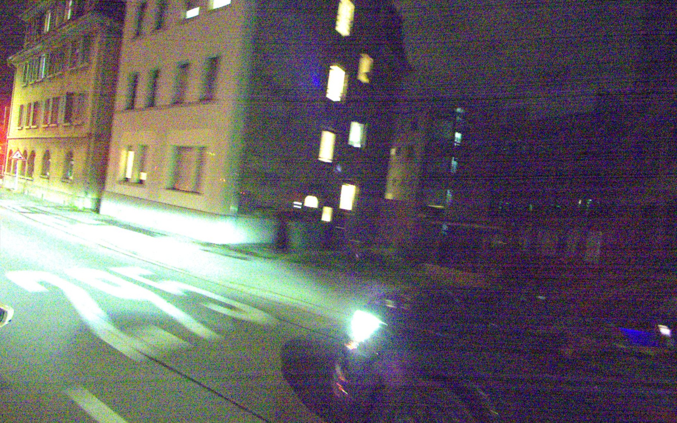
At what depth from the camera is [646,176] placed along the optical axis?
1787 centimetres

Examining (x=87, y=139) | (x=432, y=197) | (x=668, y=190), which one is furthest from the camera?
(x=432, y=197)

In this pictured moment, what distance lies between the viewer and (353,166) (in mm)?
17145

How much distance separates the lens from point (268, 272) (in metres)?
7.93

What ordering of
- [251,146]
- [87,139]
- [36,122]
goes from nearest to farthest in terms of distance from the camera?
1. [251,146]
2. [87,139]
3. [36,122]

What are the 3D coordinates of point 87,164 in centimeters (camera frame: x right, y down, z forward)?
(-1332, -285, 1836)

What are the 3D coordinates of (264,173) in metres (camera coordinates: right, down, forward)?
(-2.76, -1.68, 12.68)

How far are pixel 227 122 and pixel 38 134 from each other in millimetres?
20713

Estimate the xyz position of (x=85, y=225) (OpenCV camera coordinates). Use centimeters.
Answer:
(-890, 16, 1216)

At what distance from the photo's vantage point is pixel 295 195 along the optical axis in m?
14.1

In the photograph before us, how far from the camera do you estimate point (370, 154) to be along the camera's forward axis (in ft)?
60.1

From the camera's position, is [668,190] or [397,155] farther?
[397,155]

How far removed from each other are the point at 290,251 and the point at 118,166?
10198mm

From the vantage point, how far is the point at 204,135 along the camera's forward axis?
478 inches

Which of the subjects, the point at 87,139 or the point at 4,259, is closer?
the point at 4,259

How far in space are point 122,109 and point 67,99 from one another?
22.9ft

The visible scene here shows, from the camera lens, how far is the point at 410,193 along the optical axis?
36.3 meters

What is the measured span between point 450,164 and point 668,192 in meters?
20.5

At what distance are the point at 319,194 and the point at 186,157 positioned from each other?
5.51 metres

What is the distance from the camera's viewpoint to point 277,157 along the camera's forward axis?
13.1m

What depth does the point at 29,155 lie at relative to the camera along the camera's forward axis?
2423cm

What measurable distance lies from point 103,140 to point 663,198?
2714cm

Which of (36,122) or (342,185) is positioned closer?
(342,185)
